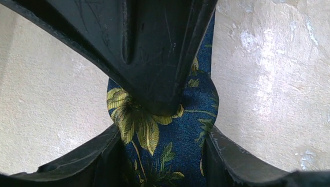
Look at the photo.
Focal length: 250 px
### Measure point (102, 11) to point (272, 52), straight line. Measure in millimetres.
About 125 mm apart.

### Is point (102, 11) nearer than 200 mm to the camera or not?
yes

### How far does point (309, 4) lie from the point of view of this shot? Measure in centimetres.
Somewhere near 15.9 cm.

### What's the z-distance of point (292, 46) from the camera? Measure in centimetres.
About 16.0 cm.

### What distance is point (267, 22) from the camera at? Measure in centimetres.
That's 16.1 cm.

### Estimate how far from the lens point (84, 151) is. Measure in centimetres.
Depth: 9.2 cm.

